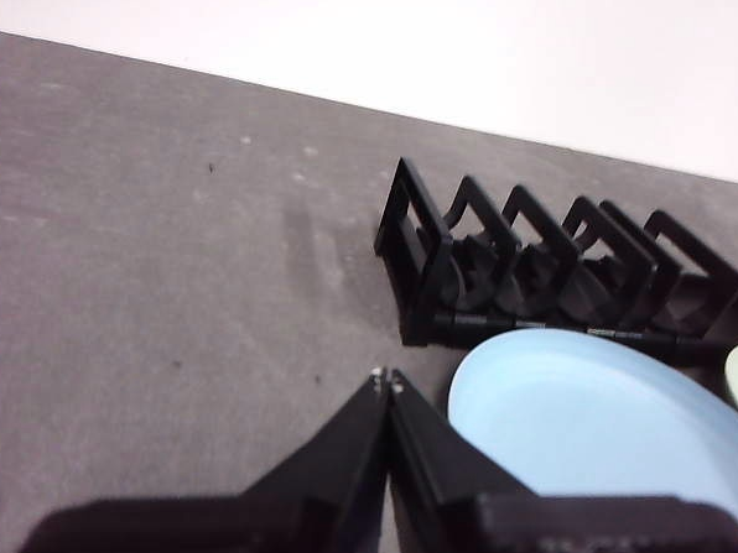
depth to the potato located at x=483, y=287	not in this picture
point-to-point distance the spot at x=367, y=234–the spot at x=712, y=317	0.269 m
true distance the spot at x=87, y=369 to the spot at x=458, y=271	0.241 m
